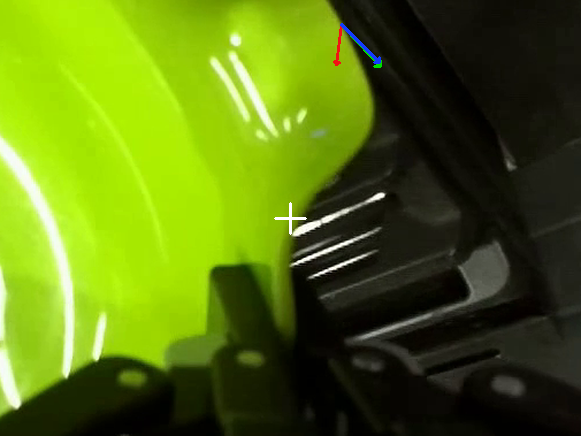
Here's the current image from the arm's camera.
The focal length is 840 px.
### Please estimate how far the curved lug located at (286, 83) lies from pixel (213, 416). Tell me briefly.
They're about 7.5 cm apart.

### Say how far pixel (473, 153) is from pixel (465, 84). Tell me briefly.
I'd say 5.0 cm.

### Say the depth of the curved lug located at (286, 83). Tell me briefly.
Looks like 17.0 cm.

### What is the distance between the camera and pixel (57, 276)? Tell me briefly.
About 20.0 cm from the camera.

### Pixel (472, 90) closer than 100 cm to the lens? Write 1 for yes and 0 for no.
1

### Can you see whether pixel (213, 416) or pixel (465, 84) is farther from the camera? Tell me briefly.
I'd go with pixel (465, 84).

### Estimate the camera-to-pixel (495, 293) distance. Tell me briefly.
Somewhere near 39.9 cm.

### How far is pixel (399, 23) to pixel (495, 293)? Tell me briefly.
They're about 12.5 cm apart.

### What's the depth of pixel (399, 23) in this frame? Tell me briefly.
Somewhere near 38.3 cm.

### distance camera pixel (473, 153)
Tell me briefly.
About 40.6 cm from the camera.

